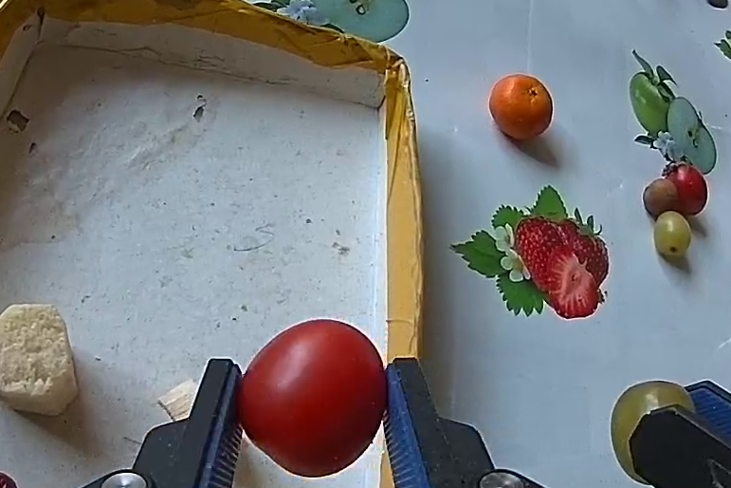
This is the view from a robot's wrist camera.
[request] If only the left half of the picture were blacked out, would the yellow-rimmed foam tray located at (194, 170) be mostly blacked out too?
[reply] yes
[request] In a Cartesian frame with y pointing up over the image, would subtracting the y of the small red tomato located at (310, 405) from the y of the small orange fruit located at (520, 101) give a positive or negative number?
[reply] positive
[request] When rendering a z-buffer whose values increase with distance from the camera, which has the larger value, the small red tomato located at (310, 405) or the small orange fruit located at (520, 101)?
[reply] the small orange fruit
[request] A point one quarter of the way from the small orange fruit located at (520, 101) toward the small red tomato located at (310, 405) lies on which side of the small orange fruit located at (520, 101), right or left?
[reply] left
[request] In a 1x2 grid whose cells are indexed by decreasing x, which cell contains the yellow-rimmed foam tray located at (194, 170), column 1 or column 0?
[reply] column 1
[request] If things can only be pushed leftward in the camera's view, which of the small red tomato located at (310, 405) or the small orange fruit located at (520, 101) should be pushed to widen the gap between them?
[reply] the small red tomato
